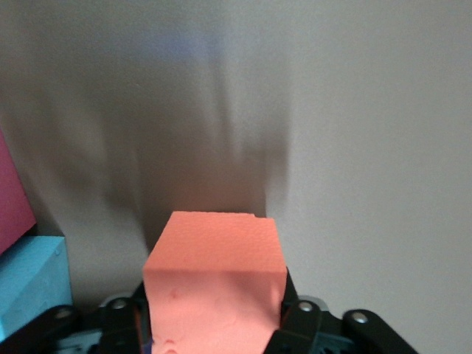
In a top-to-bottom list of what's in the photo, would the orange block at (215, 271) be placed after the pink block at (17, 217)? yes
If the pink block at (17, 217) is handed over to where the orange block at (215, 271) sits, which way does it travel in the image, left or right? right
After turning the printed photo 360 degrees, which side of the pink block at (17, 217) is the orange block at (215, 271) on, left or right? right
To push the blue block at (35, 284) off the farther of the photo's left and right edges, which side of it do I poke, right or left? left
